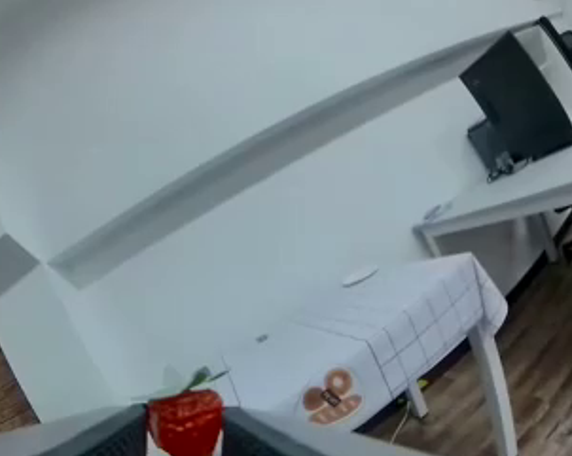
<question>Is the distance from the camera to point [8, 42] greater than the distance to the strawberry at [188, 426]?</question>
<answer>Yes.</answer>
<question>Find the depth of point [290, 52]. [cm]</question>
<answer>135.1 cm.</answer>
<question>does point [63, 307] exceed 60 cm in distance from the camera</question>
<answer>Yes.</answer>
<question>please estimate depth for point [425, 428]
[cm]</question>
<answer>113.8 cm.</answer>
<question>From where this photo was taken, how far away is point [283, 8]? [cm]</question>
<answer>140.7 cm.</answer>
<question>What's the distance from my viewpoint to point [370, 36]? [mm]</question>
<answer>1491 mm.</answer>
